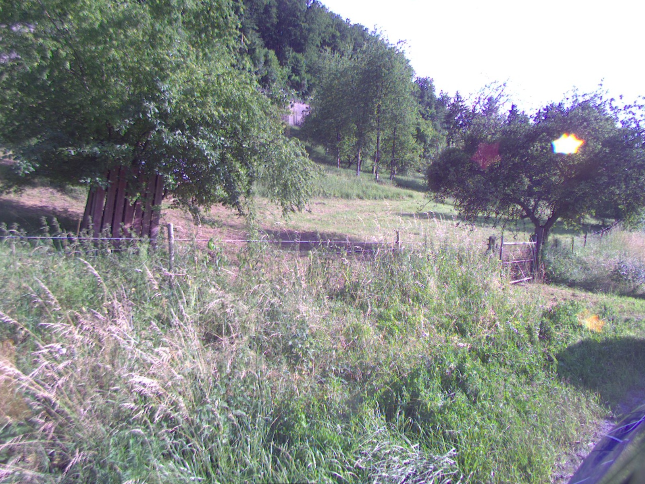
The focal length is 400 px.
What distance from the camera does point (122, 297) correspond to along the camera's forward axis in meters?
3.98

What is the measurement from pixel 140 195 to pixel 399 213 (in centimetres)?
2372

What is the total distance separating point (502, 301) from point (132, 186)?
6933 mm

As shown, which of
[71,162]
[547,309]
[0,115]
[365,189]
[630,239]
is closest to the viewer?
[0,115]

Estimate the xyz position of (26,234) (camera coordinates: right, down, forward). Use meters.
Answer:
(-5.92, -0.13, 7.65)

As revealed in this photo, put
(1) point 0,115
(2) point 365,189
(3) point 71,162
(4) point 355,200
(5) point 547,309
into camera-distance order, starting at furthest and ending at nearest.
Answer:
(2) point 365,189 → (4) point 355,200 → (3) point 71,162 → (5) point 547,309 → (1) point 0,115

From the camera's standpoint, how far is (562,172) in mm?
15328

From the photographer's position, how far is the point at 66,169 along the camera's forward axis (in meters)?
7.35

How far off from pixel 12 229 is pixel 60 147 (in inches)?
96.2

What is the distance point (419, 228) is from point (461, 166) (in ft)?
24.4

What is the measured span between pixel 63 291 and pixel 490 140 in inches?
653

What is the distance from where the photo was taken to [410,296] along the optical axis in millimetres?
6823

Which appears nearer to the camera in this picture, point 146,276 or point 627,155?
point 146,276

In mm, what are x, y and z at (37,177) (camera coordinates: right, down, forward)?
(-5901, -1284, 7904)

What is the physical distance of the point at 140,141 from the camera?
8.94 m

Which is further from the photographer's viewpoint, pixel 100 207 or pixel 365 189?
pixel 365 189

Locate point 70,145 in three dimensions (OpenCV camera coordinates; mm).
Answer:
(-4560, -1682, 6942)

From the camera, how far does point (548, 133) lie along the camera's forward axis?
604 inches

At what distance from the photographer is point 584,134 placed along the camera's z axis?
15.8 m

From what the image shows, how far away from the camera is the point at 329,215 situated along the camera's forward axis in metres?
24.8

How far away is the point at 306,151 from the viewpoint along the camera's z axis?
8154mm

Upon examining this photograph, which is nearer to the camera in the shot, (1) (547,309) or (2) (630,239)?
(1) (547,309)

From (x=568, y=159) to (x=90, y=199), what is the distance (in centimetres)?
1595
